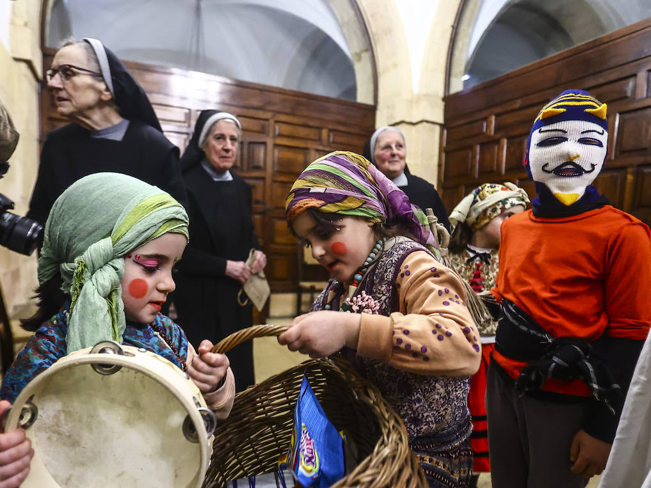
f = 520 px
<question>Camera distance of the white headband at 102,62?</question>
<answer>124.3 cm</answer>
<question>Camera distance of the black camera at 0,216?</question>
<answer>108.2 cm</answer>
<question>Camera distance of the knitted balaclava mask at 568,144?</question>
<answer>102.8 cm</answer>
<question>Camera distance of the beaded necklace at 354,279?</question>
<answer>100.1 cm</answer>
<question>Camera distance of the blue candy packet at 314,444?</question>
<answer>77.0 cm</answer>
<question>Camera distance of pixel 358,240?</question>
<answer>95.1 cm</answer>
